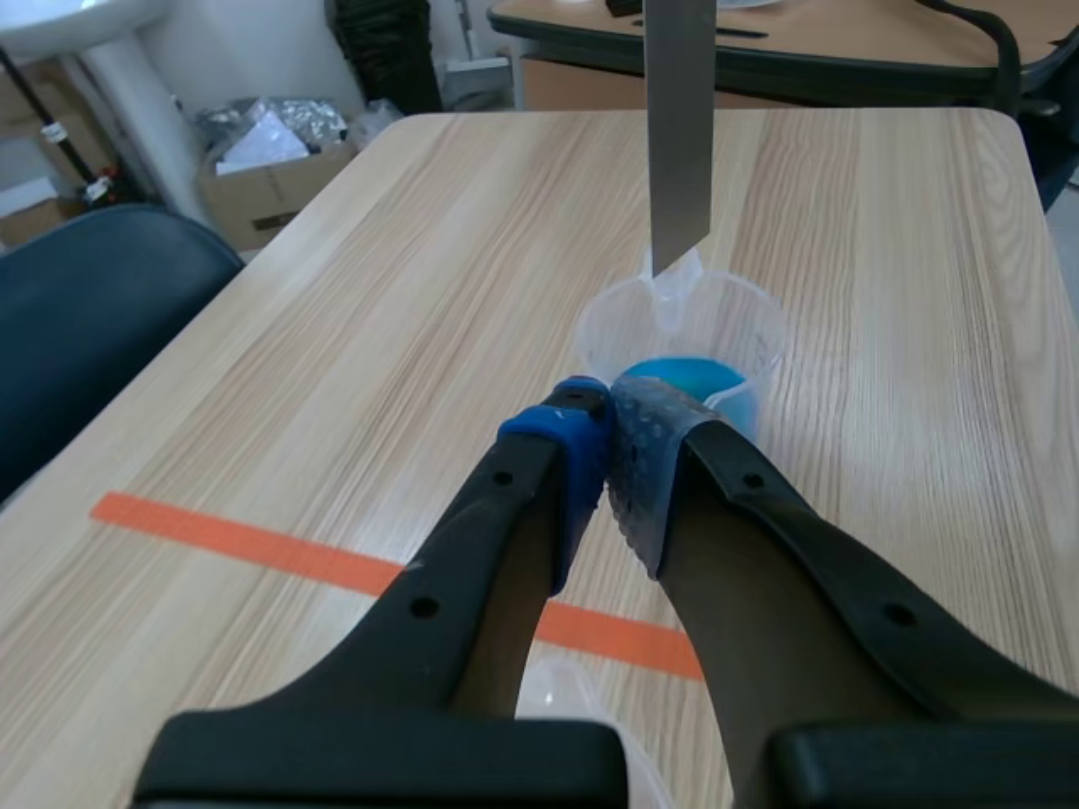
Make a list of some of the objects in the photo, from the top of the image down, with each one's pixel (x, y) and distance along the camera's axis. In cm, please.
1. black trash bag: [385, 44], 220.8 cm
2. brown desk: [842, 53], 65.9 cm
3. cardboard box: [250, 206], 214.8 cm
4. cardboard box: [34, 208], 181.6 cm
5. dark blue chair: [86, 304], 49.6 cm
6. clear plastic cup: [717, 337], 34.2 cm
7. brown desk: [228, 519], 37.2 cm
8. orange tape strip: [658, 648], 28.5 cm
9. clear plastic cup: [555, 686], 28.0 cm

